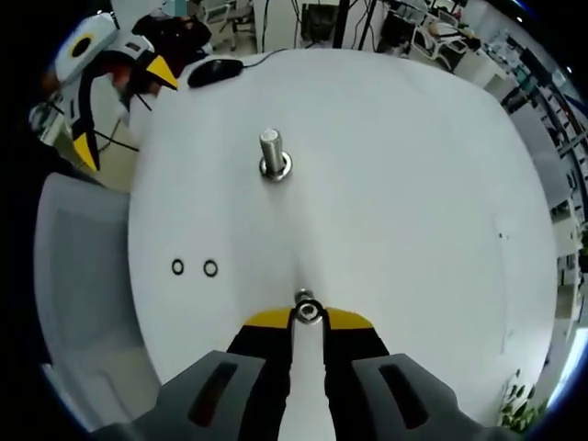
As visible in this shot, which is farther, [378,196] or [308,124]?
[308,124]

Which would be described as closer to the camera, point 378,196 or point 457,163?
point 378,196

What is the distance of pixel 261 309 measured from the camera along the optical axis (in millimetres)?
185

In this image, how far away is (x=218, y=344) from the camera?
0.568 feet

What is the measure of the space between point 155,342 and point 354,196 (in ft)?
1.036

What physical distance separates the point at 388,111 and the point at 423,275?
0.252 m

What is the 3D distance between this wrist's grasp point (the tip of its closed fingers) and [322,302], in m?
0.068

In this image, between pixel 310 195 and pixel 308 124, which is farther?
pixel 308 124

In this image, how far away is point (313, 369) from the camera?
170 millimetres

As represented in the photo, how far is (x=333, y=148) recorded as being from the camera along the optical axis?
0.232m

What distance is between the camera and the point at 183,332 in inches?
6.83

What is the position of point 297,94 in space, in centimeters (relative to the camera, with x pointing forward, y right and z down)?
(25.7, -0.5, -20.6)

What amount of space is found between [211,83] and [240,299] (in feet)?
1.214

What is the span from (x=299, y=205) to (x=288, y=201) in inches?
0.54

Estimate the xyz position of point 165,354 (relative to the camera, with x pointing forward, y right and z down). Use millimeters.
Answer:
(163, -173, 166)

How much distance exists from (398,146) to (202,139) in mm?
279

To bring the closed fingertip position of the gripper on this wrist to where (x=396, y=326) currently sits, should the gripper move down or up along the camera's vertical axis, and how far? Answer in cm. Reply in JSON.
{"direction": "down", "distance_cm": 5.4}

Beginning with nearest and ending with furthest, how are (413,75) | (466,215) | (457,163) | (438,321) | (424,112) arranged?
(438,321)
(466,215)
(457,163)
(424,112)
(413,75)

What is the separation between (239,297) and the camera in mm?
187

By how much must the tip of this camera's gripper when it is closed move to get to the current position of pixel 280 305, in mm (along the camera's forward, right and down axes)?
(61, -24, 20)

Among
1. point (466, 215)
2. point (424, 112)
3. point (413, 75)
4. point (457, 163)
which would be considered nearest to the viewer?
point (466, 215)

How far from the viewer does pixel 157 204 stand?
0.210 metres

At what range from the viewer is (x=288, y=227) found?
0.206m

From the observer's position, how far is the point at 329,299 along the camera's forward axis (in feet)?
0.620

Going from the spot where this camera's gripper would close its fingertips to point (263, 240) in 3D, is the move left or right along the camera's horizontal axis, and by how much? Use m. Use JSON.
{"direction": "left", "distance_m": 0.043}

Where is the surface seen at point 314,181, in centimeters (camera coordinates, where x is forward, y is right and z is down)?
(22.0, 1.6, -5.0)

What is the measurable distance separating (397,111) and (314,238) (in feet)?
0.845
